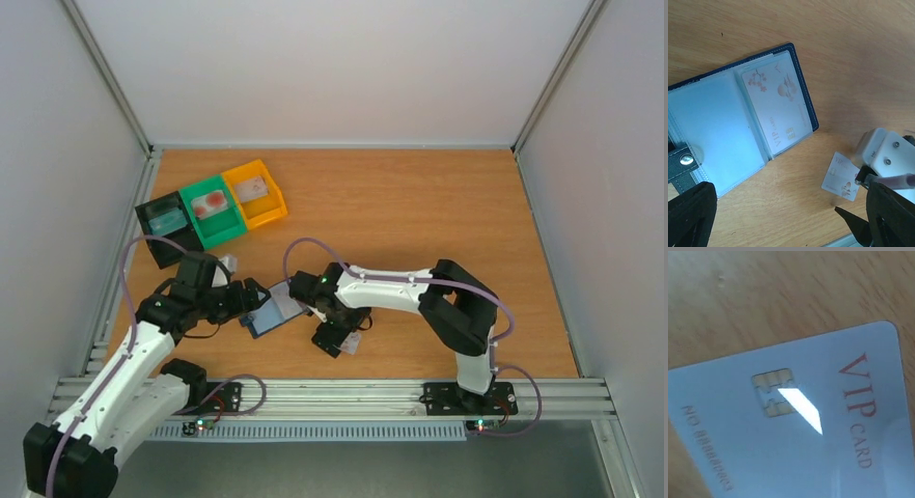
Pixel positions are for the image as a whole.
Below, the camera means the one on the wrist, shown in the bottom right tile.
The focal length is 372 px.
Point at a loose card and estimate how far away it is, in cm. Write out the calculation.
Pixel: (793, 460)
Opposite edges: (710, 491), (913, 445)
Size in the image = √((913 − 710)² + (491 − 445)²) = 208 px
Real size ≈ 5.4 cm
Distance = focal length × real size ÷ size in the image = 372 × 5.4 ÷ 208 = 9.7 cm
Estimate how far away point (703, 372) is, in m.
0.08
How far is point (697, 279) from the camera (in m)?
0.07
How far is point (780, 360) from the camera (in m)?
0.08
